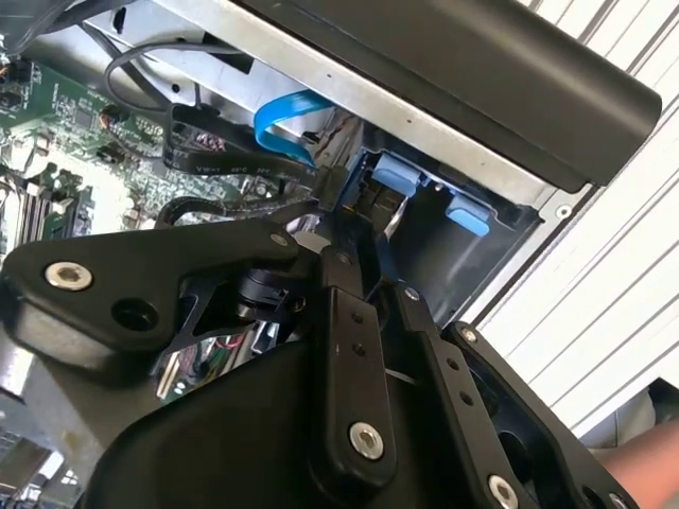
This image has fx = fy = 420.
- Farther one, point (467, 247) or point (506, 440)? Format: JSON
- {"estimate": "point (467, 247)"}
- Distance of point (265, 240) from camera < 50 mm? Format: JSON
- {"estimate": false}
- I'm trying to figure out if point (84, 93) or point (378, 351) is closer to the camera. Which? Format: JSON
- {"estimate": "point (378, 351)"}
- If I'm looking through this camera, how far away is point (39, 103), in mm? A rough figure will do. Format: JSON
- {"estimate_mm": 290}
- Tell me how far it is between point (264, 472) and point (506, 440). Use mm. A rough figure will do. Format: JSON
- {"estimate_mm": 65}
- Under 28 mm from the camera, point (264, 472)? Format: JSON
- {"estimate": false}
